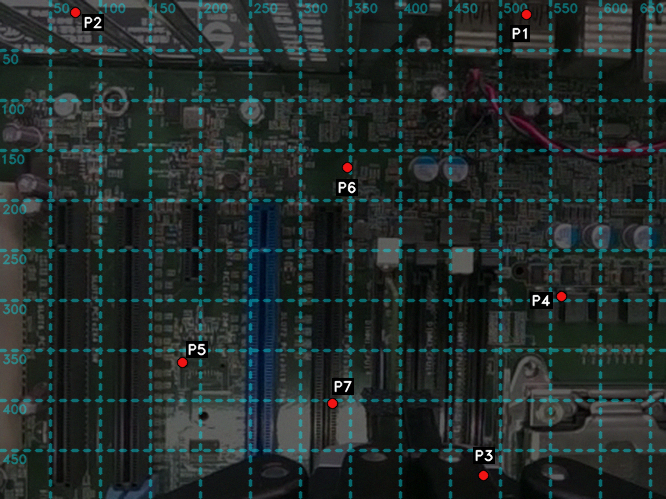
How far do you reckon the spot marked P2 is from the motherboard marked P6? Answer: Approx. 89 mm
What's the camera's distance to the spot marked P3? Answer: Approx. 101 mm
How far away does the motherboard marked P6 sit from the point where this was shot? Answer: Approx. 195 mm
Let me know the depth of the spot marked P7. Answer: Approx. 200 mm
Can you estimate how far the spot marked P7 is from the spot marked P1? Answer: Approx. 137 mm
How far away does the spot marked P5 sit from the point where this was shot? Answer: Approx. 201 mm
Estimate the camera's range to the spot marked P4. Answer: Approx. 194 mm
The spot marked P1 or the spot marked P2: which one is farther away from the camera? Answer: The spot marked P1
